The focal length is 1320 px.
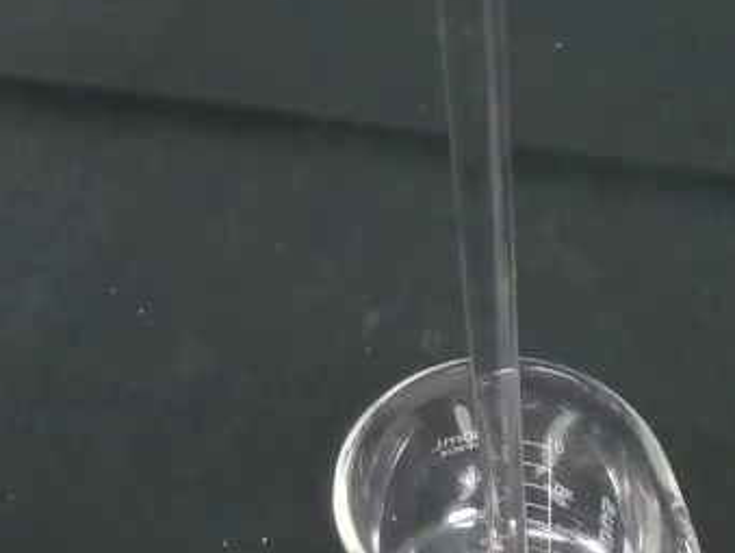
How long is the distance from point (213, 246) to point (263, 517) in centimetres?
11.4

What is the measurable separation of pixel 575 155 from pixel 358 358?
4.63 inches

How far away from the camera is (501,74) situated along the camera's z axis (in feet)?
1.686

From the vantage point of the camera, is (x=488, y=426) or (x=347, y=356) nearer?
(x=488, y=426)

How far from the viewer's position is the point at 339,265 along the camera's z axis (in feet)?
1.492

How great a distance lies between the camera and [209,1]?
56.5 centimetres

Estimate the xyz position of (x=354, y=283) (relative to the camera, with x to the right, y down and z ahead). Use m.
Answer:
(-0.004, 0.002, 0.449)

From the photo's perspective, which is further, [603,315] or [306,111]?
[306,111]

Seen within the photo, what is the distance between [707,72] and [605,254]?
10.0 cm

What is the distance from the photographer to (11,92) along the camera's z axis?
0.534 meters

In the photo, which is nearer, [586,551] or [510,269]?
[586,551]

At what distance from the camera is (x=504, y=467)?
0.322 m

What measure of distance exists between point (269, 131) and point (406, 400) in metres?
0.229

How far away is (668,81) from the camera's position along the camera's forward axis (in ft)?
1.656

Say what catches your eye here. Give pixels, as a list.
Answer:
- clear glass rod (486, 261)

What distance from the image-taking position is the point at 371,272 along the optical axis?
0.452m

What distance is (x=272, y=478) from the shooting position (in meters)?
0.399

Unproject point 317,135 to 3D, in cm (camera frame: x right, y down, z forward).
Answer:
(-1.9, -5.4, 50.0)
